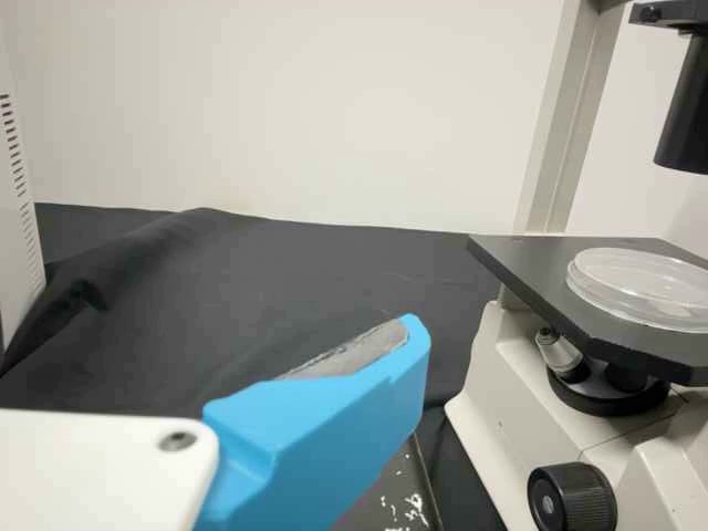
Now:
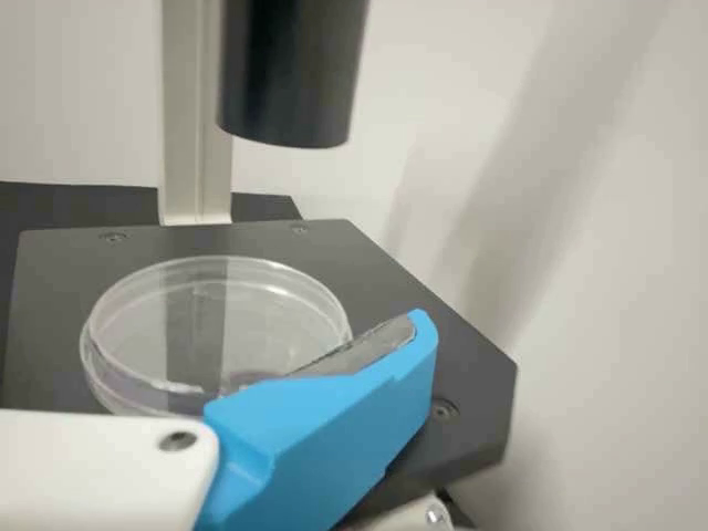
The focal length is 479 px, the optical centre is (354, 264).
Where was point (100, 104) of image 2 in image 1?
[401, 173]
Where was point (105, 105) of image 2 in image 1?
[405, 174]
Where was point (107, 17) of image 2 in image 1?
[418, 111]
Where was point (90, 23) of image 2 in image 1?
[405, 116]
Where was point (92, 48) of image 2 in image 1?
[404, 133]
